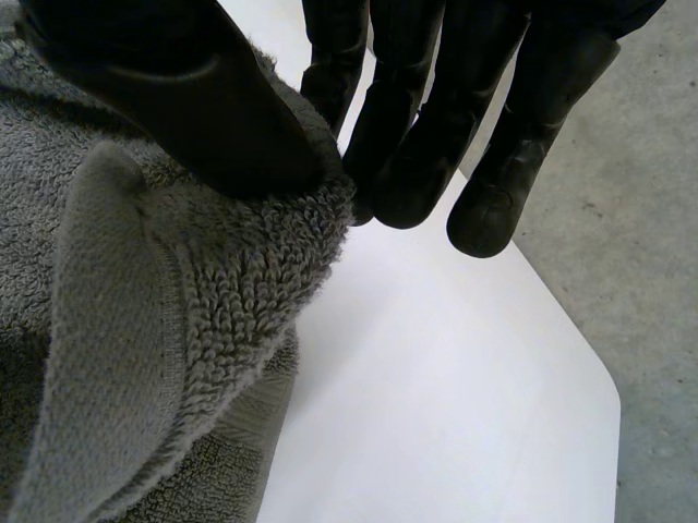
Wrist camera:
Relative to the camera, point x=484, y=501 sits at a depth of 13 inches.
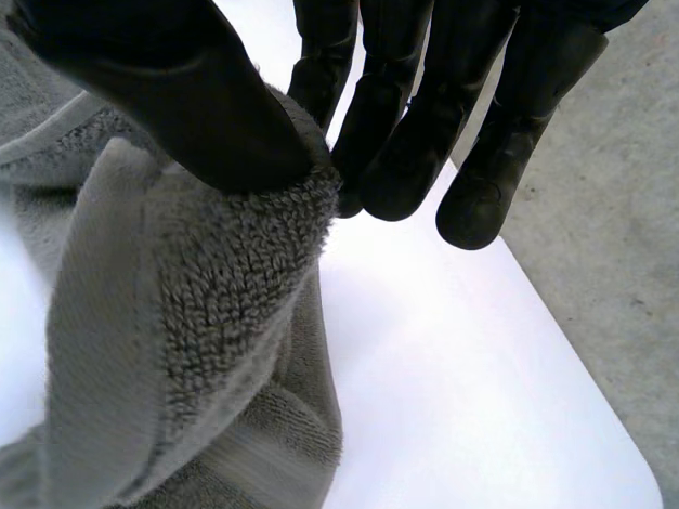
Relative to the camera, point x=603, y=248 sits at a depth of 23 inches.
